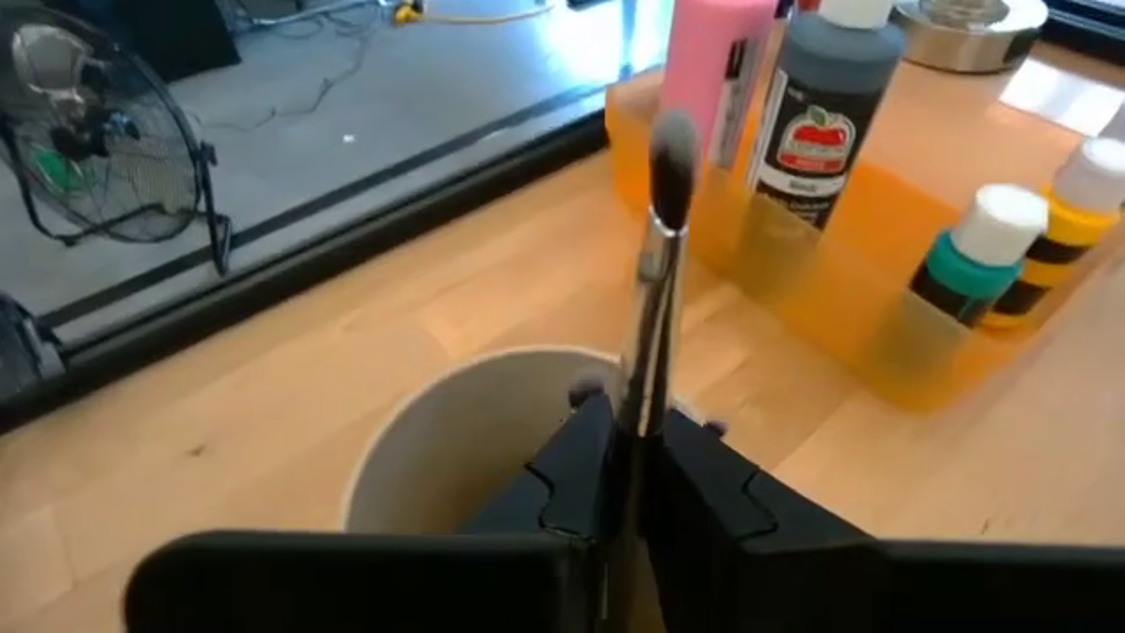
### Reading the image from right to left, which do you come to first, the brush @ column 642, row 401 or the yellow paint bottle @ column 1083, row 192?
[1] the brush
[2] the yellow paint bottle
[2] the yellow paint bottle

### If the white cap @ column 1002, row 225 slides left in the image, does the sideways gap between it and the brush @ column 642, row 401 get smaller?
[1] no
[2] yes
[2] yes

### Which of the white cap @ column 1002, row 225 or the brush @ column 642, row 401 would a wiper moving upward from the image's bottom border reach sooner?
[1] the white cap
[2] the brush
[2] the brush

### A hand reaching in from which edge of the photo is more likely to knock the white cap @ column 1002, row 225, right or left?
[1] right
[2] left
[1] right

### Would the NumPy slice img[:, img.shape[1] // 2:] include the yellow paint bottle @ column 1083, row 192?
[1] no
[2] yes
[2] yes

